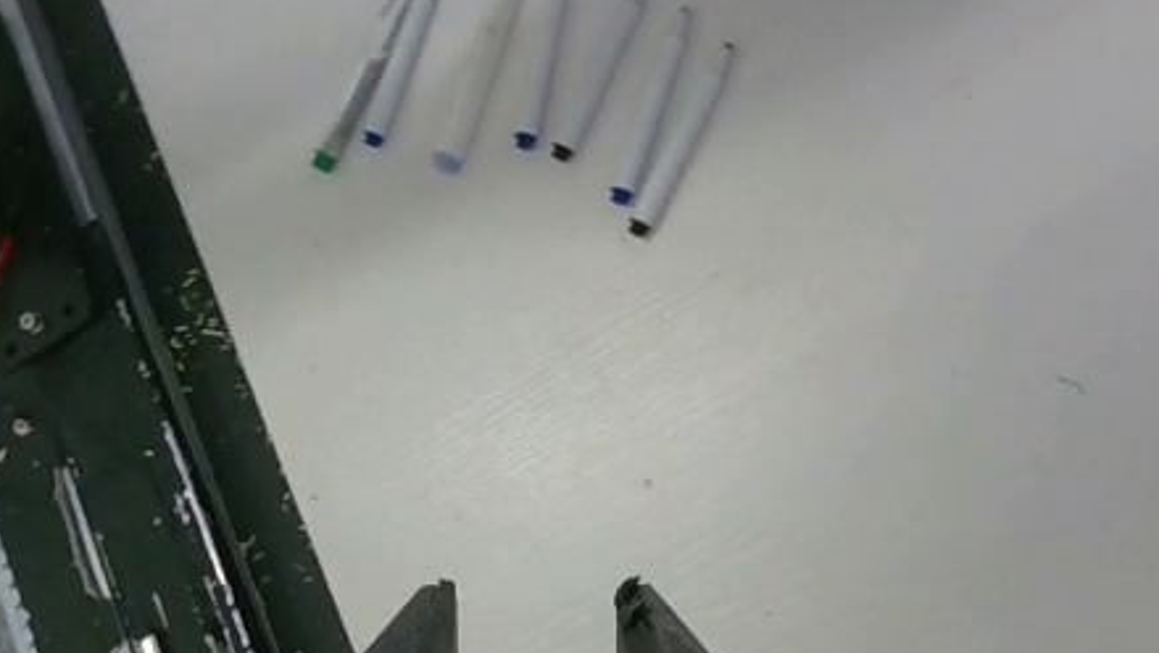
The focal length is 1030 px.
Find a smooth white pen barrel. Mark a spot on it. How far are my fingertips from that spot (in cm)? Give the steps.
Where the fingertips would meet: at (537, 599), depth ~ 14.9 cm
Smooth white pen barrel: at (699, 109), depth ~ 41.7 cm
Ahead = object depth - fingertip depth = 41.7 - 14.9 = 26.8 cm
Right of the fingertips ~ 6.2 cm
Down from the fingertips ~ -16.9 cm
Distance = sqrt(ahead**2 + right**2 + down**2) = sqrt(26.8**2 + 6.2**2 + (-16.9)**2) = 32.3 cm
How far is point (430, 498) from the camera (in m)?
0.447
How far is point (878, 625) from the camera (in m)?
0.382
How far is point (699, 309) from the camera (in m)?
0.413
